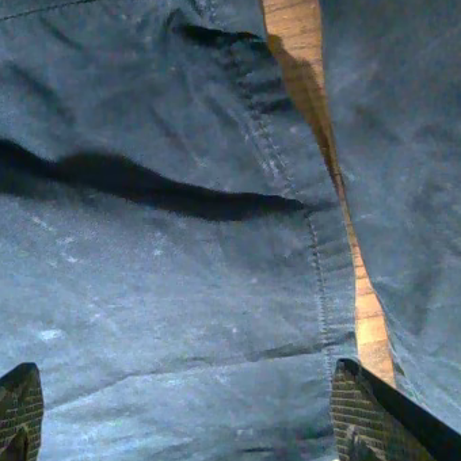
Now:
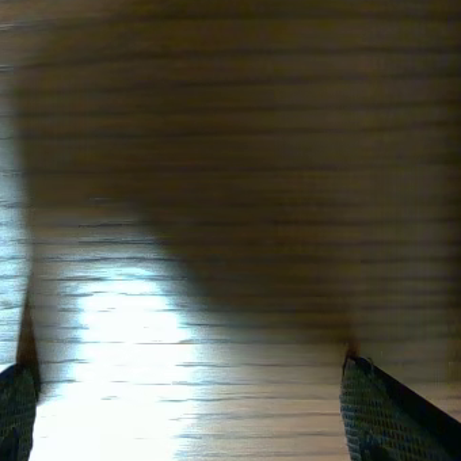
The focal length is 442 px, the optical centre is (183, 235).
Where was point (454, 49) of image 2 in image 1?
out of view
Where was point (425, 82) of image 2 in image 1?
out of view
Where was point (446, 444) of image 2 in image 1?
on the gripper
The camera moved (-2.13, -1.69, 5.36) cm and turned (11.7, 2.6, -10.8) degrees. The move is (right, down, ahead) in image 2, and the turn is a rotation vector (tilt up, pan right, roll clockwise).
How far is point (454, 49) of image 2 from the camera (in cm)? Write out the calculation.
In image 1: out of view, so can't triangulate
Depth by eye: about 6.8 cm
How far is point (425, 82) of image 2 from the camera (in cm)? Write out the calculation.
In image 1: out of view, so can't triangulate
Depth by eye: about 7.0 cm
